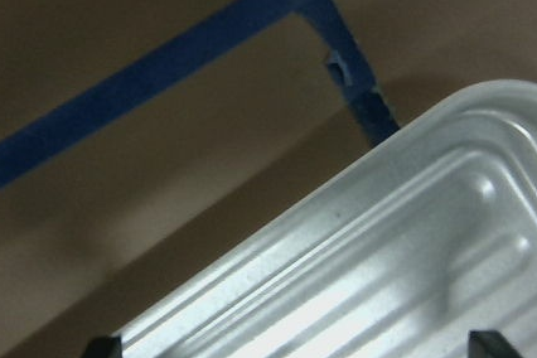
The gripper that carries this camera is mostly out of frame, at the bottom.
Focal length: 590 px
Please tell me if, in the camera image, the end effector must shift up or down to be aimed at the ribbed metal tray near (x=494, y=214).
Should be up.
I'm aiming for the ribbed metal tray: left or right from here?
From what I can see, right.
